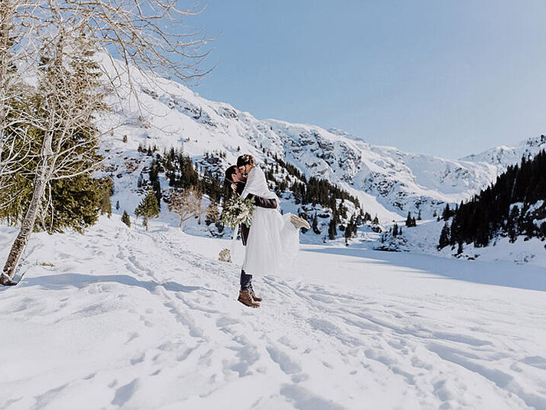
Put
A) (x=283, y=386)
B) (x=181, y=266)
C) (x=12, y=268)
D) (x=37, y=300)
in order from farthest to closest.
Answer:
(x=181, y=266) → (x=12, y=268) → (x=37, y=300) → (x=283, y=386)

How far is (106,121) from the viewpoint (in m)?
4.81

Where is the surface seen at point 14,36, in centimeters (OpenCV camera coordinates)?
(-286, -185, 311)

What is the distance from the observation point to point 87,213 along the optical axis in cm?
1401

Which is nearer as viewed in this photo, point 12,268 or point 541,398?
point 541,398

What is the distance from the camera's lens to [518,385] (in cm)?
241

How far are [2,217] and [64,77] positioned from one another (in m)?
11.8

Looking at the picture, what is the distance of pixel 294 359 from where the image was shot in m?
2.68

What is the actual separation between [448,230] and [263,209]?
89.5m

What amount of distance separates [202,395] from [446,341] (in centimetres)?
286

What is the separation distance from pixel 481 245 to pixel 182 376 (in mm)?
72096

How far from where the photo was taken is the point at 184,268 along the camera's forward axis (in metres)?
8.20

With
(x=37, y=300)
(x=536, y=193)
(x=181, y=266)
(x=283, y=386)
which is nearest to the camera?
(x=283, y=386)

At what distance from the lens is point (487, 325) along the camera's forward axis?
394cm

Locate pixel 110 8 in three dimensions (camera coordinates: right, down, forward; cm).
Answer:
(-141, -170, 247)

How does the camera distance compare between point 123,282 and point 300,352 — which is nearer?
point 300,352

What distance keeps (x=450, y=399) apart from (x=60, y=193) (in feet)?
51.7

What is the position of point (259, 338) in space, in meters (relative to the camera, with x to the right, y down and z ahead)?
(-0.15, 1.50, 3.22)

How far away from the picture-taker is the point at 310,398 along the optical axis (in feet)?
6.76

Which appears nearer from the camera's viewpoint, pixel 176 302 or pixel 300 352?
pixel 300 352

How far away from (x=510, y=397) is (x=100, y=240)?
43.8ft

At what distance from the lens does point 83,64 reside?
14.2 ft

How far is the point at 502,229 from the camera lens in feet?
194
